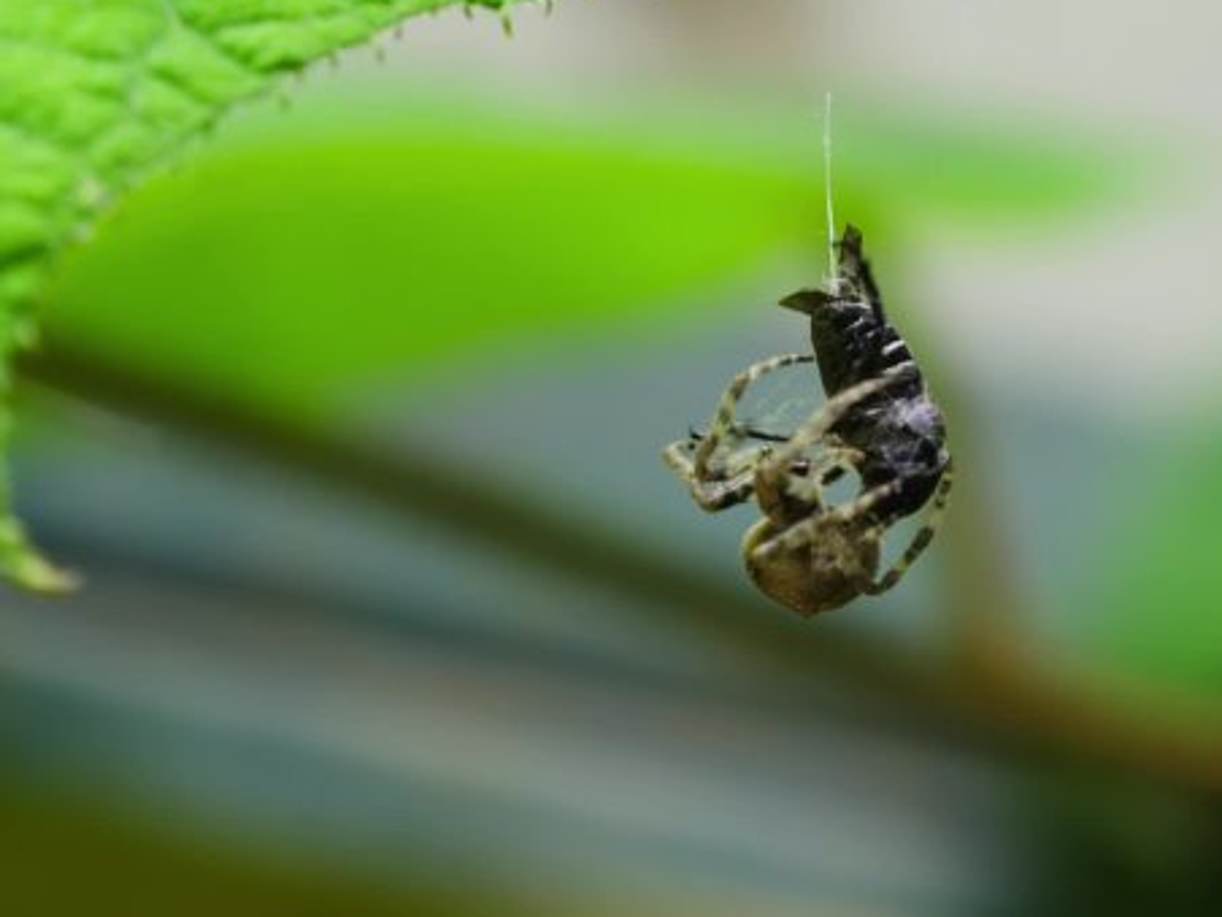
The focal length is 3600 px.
the plant stem located at (898, 674) / the spider located at (828, 450) distance: 3.8 cm
closer to camera (the spider located at (828, 450) vs the green leaf located at (485, 228)): The spider
the plant stem located at (898, 674) distance from viewpoint: 16.1 cm
